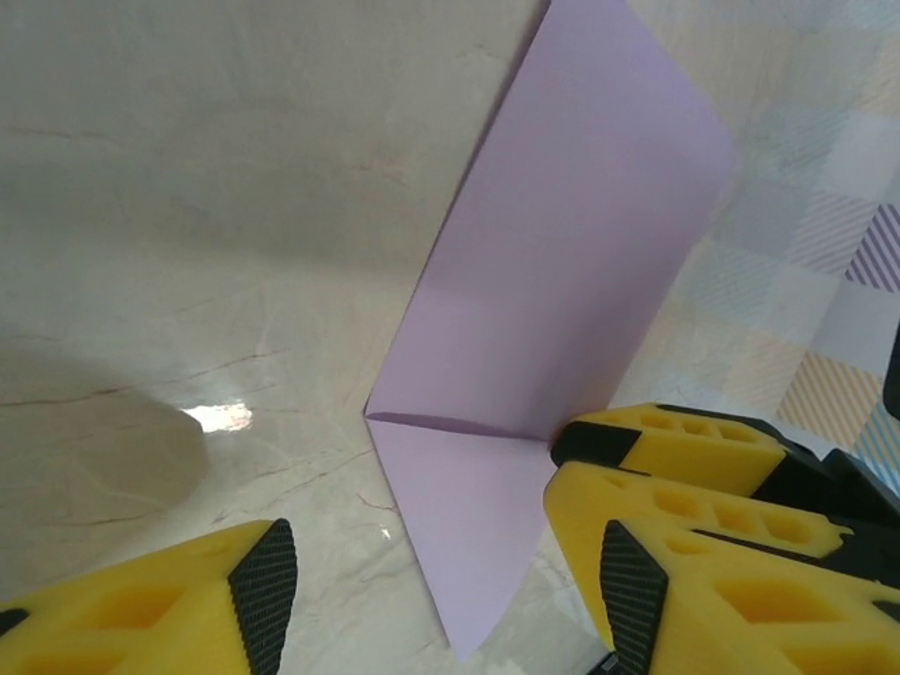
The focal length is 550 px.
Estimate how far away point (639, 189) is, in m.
0.167
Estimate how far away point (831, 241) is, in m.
0.435
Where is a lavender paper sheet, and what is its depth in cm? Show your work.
Location: (605, 165)
Edges: (416, 549), (662, 48)
Size in pixels = √((662 − 416)² + (549 − 48)²) = 558 px
Real size ≈ 15.3 cm
Depth = focal length × real size ÷ size in pixels = 550 × 15.3 ÷ 558 = 15.1 cm
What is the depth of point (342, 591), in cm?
14.0
